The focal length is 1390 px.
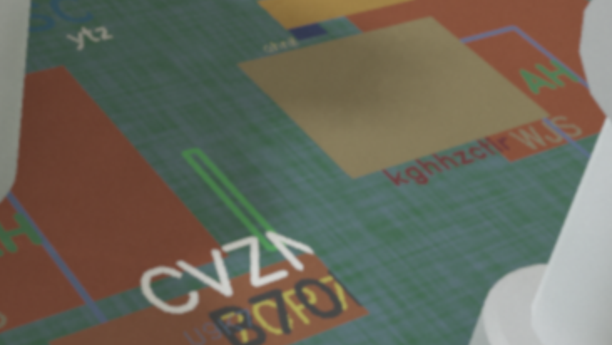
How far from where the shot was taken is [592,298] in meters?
0.469

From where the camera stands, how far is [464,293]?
1.838ft

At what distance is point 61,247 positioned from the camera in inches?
21.11

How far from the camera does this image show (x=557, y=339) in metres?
0.487

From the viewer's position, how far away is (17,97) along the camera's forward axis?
0.529 metres
